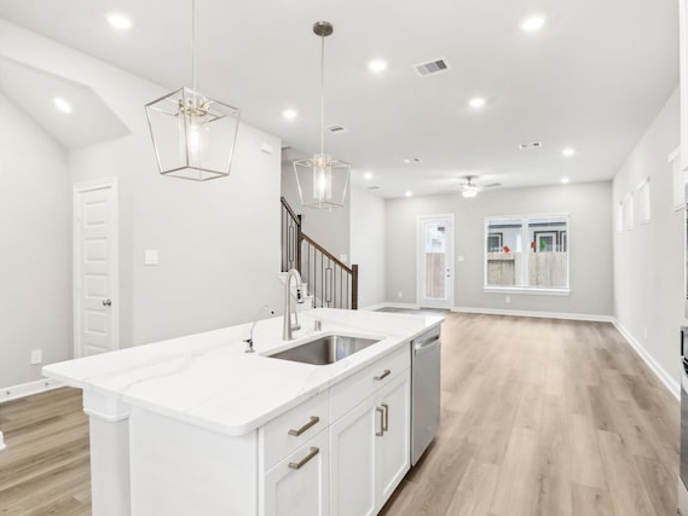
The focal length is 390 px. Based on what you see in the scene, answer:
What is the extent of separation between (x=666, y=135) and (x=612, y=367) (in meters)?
2.60

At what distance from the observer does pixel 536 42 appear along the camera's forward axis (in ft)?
9.40

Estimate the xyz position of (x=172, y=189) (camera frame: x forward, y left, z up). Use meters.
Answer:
(3.76, 1.66, 0.67)

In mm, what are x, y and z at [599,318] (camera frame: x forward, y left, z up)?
(7776, -5117, -1212)

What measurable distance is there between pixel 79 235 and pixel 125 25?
211cm

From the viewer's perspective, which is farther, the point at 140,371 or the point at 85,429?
the point at 85,429

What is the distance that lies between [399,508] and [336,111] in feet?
12.1

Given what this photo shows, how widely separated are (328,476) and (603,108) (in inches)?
178

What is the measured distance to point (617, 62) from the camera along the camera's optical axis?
3.13 metres

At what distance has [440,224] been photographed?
9.45 meters

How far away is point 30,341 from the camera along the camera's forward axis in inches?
147

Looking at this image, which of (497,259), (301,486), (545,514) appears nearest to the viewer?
(301,486)

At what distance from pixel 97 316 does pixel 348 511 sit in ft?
10.6

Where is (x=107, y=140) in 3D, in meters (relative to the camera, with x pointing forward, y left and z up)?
(3.58, 2.18, 1.08)

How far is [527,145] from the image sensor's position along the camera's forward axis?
539 centimetres

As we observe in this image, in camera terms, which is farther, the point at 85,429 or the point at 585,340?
the point at 585,340

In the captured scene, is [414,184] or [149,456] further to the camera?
[414,184]

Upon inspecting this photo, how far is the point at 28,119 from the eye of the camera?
3.71 meters

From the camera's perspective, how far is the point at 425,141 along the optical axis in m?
5.27

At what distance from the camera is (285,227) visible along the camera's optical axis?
6004mm

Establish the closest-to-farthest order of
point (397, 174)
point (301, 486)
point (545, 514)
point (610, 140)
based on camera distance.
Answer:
point (301, 486) < point (545, 514) < point (610, 140) < point (397, 174)

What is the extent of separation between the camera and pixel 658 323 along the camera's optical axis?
13.9ft

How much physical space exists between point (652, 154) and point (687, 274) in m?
4.16
